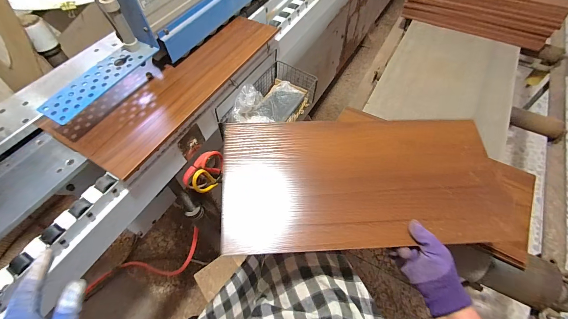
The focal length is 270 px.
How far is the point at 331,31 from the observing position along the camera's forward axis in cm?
137.8

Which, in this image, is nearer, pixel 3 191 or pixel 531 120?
pixel 3 191

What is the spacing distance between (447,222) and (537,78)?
1150 mm

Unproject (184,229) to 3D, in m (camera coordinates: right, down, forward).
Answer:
(-0.510, 0.361, 1.367)

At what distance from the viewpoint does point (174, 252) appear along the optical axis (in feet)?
4.315

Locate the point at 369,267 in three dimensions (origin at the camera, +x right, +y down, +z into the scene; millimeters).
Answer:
(394, 501, 1229)

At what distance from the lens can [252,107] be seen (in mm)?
654

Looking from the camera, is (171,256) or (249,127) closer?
(249,127)

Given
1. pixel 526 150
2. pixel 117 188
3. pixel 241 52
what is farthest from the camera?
pixel 526 150

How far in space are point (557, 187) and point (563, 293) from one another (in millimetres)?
334

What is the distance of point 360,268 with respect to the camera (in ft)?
4.043

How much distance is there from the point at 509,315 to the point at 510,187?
88.5 centimetres

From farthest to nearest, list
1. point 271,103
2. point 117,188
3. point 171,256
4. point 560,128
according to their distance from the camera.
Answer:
1. point 171,256
2. point 560,128
3. point 271,103
4. point 117,188

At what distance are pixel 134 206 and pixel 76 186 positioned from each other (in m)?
0.107

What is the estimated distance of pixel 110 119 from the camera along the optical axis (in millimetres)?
516

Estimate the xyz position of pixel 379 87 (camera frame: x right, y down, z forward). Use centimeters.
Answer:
(31.5, -23.9, 88.0)

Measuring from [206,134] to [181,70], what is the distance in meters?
0.153

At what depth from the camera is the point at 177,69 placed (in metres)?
0.595

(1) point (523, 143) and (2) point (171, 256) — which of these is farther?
(1) point (523, 143)

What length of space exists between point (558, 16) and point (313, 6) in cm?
82.6

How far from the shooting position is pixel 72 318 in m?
0.307

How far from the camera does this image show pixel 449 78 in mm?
908

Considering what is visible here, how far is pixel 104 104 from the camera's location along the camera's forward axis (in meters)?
0.534
